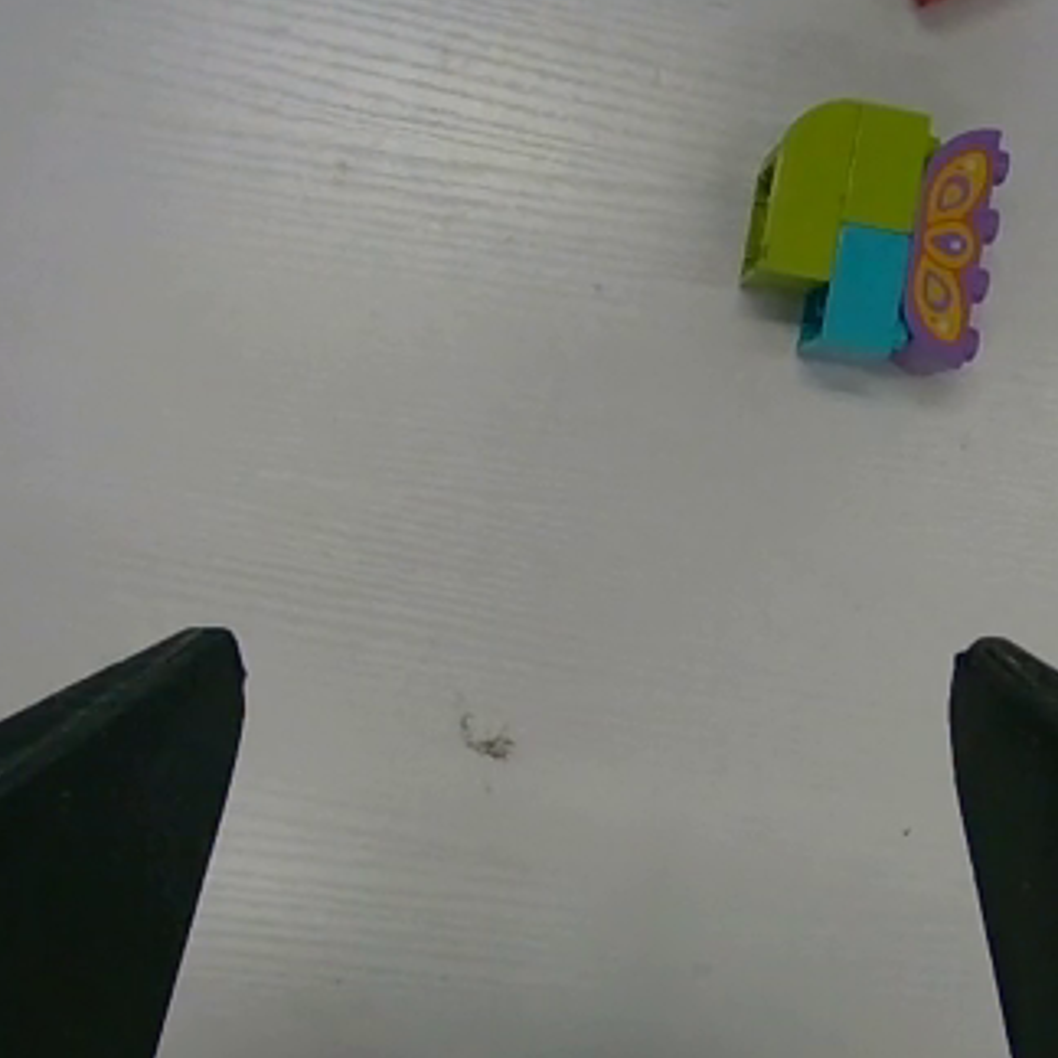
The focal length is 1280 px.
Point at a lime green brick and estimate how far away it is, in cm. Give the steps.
Pixel: (896, 138)
Edges: (878, 225), (901, 113)
Size in pixels = √((901 − 878)² + (225 − 113)²) = 114 px
Real size ≈ 2.9 cm
Depth = focal length × real size ÷ size in pixels = 1280 × 2.9 ÷ 114 = 32.6 cm
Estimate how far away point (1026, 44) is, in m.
0.359
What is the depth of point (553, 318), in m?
0.350
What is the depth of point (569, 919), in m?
0.356
